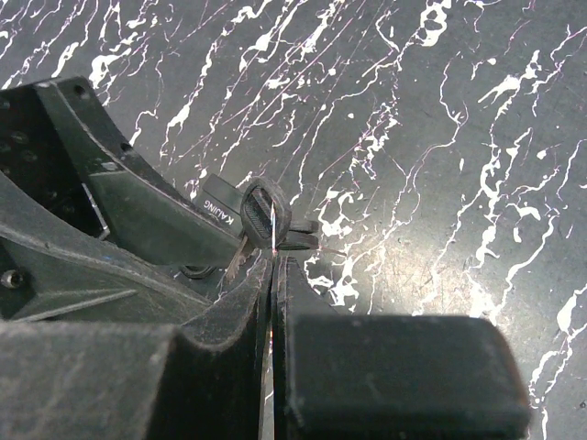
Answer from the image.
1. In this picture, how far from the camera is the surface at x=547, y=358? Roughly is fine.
25 centimetres
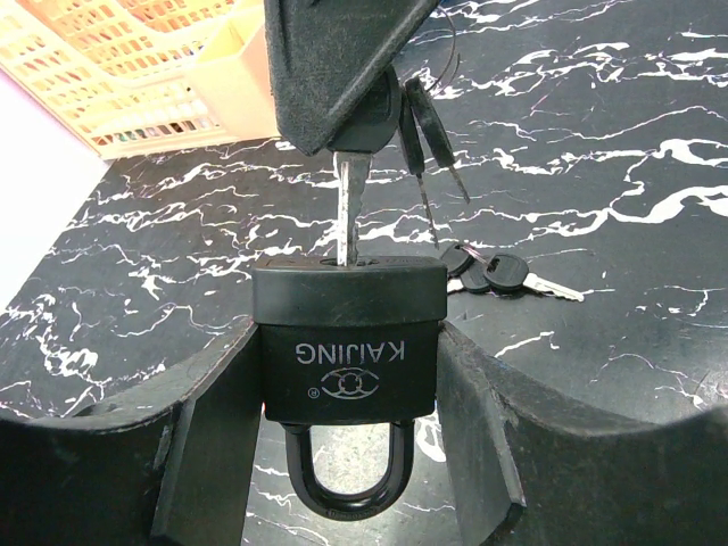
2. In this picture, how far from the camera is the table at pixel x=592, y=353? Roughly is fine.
22 centimetres
